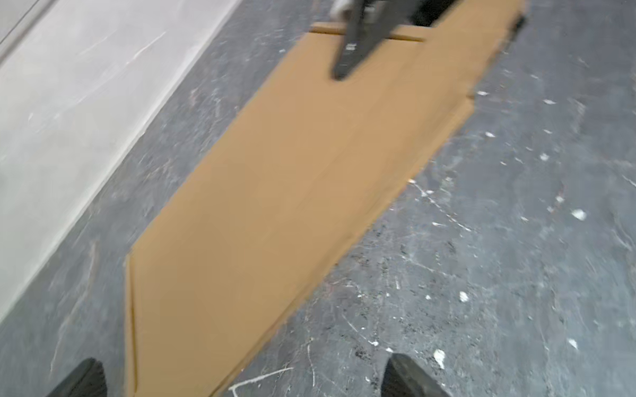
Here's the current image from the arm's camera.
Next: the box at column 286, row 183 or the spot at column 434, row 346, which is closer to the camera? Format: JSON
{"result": "box at column 286, row 183"}
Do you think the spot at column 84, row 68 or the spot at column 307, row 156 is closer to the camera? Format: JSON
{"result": "spot at column 307, row 156"}
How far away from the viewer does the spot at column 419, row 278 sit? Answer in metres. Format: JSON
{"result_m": 0.358}
